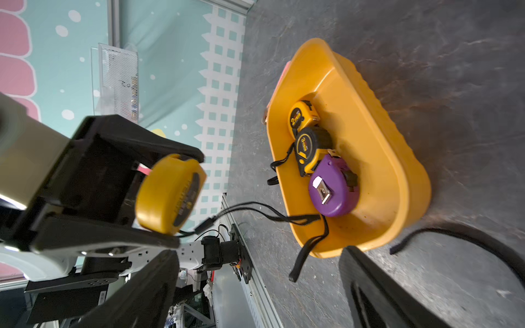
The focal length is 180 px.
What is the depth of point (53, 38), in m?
0.55
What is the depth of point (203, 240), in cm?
54.9
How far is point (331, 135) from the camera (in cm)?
28.6
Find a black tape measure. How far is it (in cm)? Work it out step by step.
Pixel: (314, 145)
Opposite edges: (307, 127), (318, 164)
Apparent size = sqrt((318 - 307)^2 + (164 - 127)^2) = 39 px
Real size: about 5.6 cm
Depth = focal length * real size / apparent size = 180 * 5.6 / 39 = 25.8 cm
